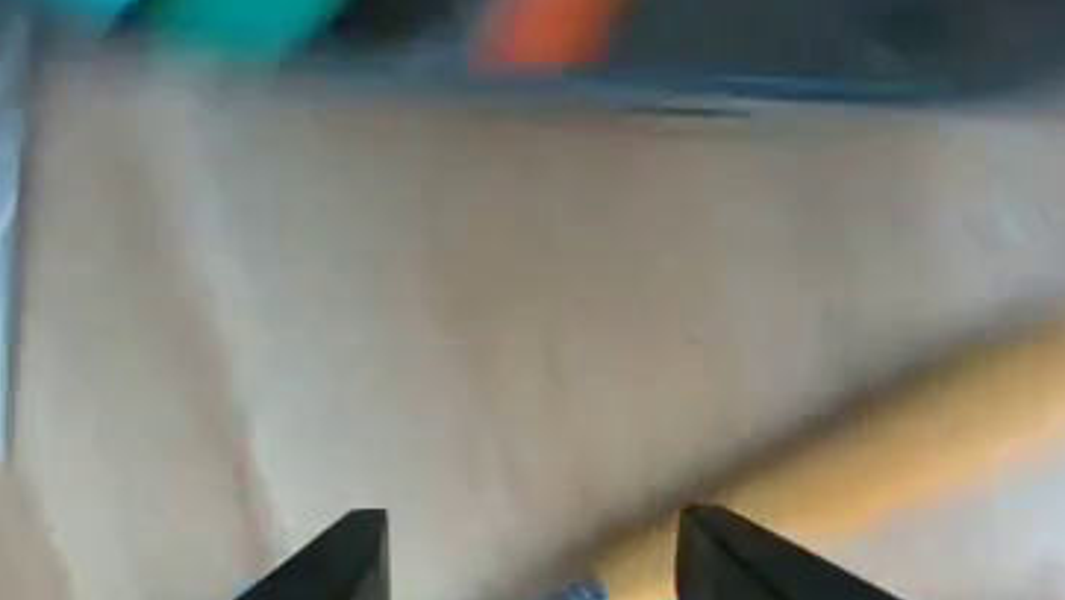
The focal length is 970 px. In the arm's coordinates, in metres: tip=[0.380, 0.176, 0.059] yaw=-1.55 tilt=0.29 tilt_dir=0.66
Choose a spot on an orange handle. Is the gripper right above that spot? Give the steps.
Orange handle: at (1001, 404)
Where the gripper would land: (587, 452)
Offset right in the picture ≈ 0.068 m
Offset up in the picture ≈ 0.011 m
Picture right, in the arm's axes = (cos(yaw), sin(yaw)) = (cos(-1.55), sin(-1.55)) = (0.021, -1.000)
Picture up, in the arm's axes = (-sin(yaw), cos(yaw)) = (1.000, 0.021)
Move = offset right * picture right + offset up * picture up = 0.068 * (0.021, -1.000) + 0.011 * (1.000, 0.021) = (0.012, -0.068) m
New position = tip + move = (0.380, 0.176) + (0.012, -0.068) = (0.392, 0.108) m
Distance to move = sqrt(0.012^2 + (-0.068)^2) = 0.069 m
Lined up (within 0.02 m)? 0.069 >= 0.02, so no
